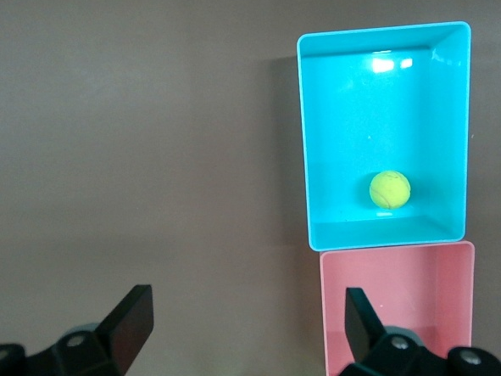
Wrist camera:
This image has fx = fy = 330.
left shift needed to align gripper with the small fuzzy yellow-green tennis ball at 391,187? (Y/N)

N

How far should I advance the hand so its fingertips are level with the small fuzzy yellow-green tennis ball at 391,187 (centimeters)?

37.0

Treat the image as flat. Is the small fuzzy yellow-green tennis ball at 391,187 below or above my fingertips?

above

